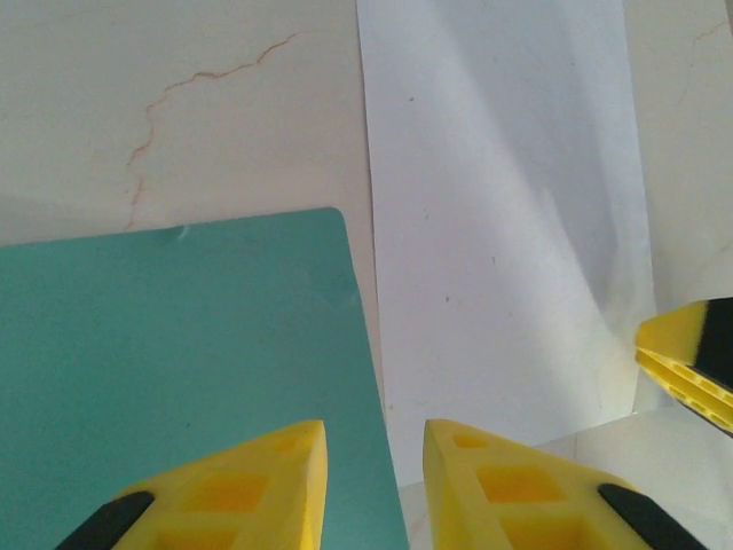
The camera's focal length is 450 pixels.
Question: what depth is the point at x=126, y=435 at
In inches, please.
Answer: Somewhere near 6.0 inches.

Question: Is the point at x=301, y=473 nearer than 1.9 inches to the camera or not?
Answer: no

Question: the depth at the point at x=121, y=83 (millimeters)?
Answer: Its depth is about 159 millimeters.

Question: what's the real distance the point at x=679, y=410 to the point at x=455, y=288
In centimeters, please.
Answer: ~20.9 centimeters

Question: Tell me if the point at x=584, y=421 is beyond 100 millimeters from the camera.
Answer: yes

